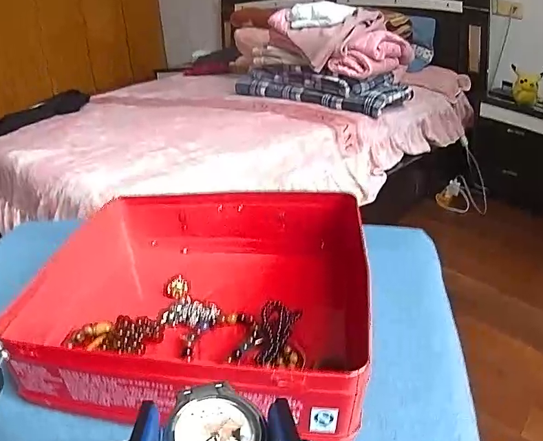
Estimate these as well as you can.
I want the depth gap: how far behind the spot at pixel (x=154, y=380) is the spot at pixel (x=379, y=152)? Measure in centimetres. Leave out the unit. 114.2
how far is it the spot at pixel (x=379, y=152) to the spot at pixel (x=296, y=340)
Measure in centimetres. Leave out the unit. 114.3
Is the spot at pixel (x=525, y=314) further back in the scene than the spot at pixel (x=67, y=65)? No
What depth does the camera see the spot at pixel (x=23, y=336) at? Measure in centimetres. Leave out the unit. 26.5
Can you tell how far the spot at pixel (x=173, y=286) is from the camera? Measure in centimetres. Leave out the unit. 37.2
